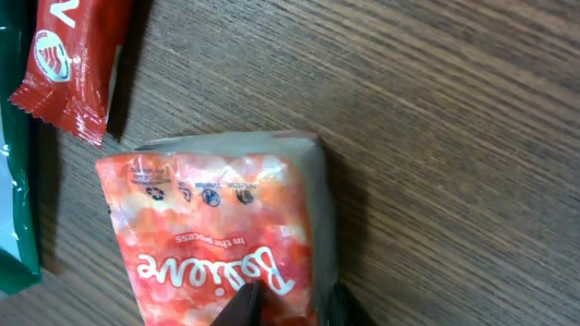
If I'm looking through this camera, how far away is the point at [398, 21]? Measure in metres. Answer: 0.080 metres
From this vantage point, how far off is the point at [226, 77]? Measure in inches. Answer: 3.8 inches
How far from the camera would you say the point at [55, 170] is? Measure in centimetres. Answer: 13.2 centimetres
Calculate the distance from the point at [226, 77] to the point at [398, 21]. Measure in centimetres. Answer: 4.6 centimetres
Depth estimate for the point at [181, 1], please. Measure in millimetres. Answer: 97 millimetres
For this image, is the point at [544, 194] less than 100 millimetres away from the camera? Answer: yes
